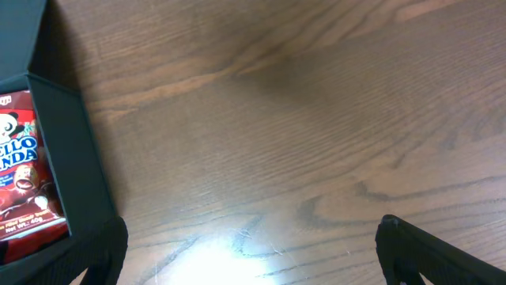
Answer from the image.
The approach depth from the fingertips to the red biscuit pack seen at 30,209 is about 12.0cm.
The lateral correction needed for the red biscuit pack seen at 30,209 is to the left.
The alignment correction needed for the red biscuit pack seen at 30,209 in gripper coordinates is 21.1cm left and 8.8cm down.
